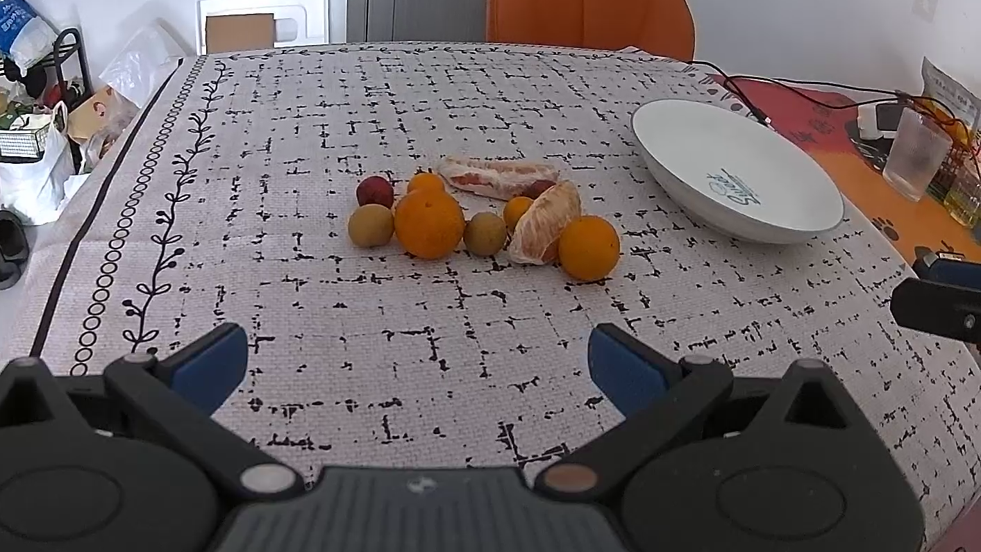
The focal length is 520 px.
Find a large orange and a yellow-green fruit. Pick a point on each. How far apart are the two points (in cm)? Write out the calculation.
Large orange: pixel (427, 216), depth: about 28.8 cm
Yellow-green fruit: pixel (373, 222), depth: about 29.5 cm
Difference across the image: about 3.1 cm
Depth difference = 29.5 - 28.8 = 0.7 cm
Distance = sqrt(difference across the image^2 + depth difference^2) = sqrt(3.1^2 + 0.7^2) = 3.2 cm
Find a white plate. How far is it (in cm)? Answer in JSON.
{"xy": [728, 169], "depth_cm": 41.2}
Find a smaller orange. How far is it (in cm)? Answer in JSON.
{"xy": [520, 203], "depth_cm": 32.3}
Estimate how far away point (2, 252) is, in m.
1.244
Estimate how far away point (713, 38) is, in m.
1.175
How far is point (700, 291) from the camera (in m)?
0.288
